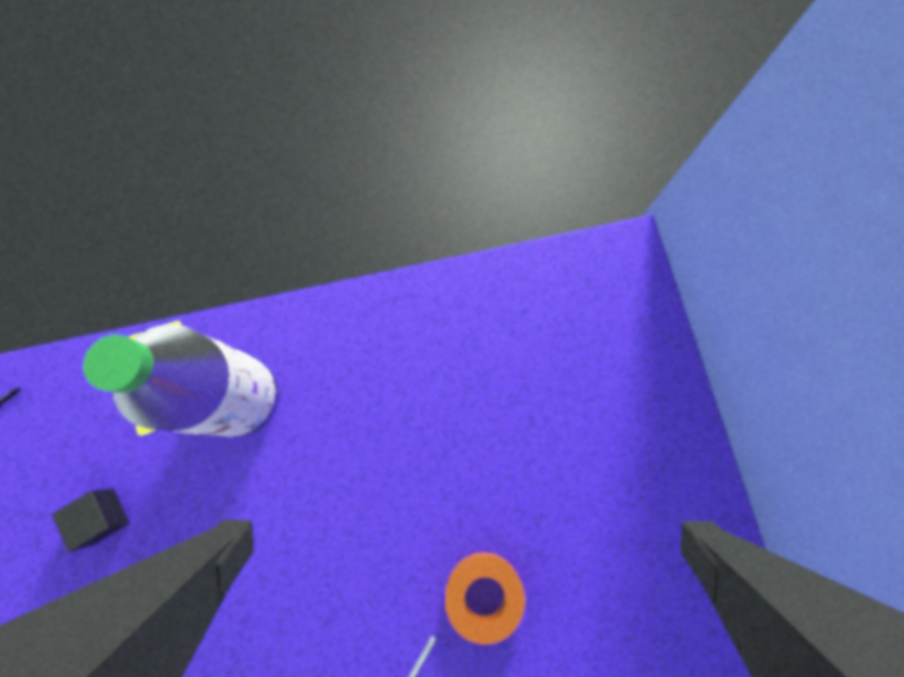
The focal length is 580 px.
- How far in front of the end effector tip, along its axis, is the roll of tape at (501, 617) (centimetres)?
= 27.1
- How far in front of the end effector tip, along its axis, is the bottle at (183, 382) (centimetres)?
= 19.9
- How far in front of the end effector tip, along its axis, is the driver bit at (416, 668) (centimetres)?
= 26.9
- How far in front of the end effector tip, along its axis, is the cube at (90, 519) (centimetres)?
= 27.7
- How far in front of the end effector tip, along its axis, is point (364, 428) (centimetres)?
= 33.8
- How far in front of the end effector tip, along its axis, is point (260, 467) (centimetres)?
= 32.4
